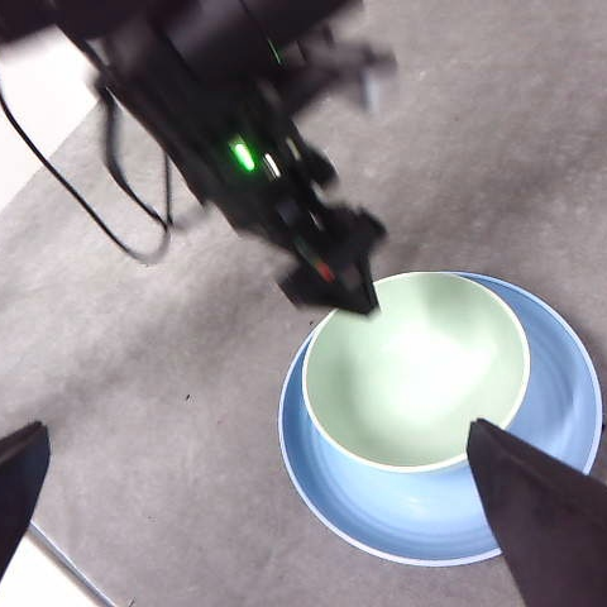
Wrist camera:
In the direction the gripper is pointing, would moving 11 cm take the fingertips beyond the bowl at (415, 369)? Write 1 for yes and 0 for no. 0
hey, in this photo is the bowl at (415, 369) on the left or right side of the plate at (572, 419)? left
Does forward motion of 9 cm put the gripper's fingertips on the far side of the point level with the plate at (572, 419)? Write 1 for yes and 0 for no. 0
